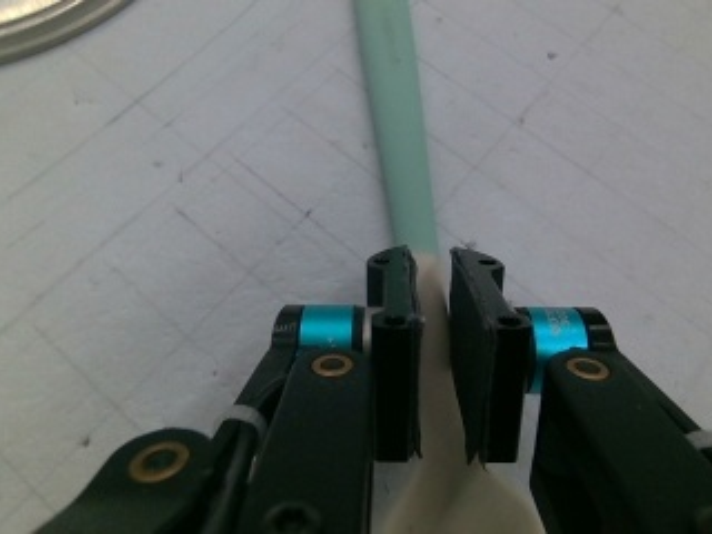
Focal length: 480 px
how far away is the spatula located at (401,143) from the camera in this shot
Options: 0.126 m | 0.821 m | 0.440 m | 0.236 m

0.126 m

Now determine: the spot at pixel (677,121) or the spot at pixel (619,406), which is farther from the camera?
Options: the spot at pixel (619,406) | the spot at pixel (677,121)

the spot at pixel (677,121)

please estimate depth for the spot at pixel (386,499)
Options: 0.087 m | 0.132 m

0.087 m

